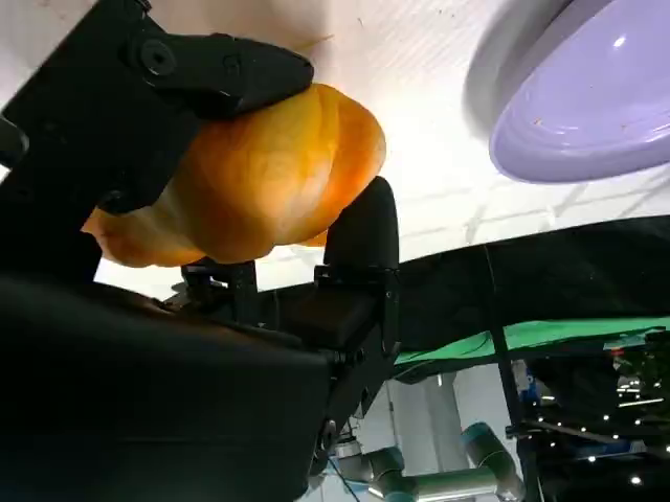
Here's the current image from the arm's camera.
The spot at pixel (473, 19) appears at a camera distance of 0.162 m.
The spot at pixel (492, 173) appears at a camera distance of 0.300 m.
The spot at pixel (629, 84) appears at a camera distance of 0.214 m.
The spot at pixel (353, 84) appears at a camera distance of 0.189 m.
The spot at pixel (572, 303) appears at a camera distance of 0.768 m.
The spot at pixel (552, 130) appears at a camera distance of 0.244 m.
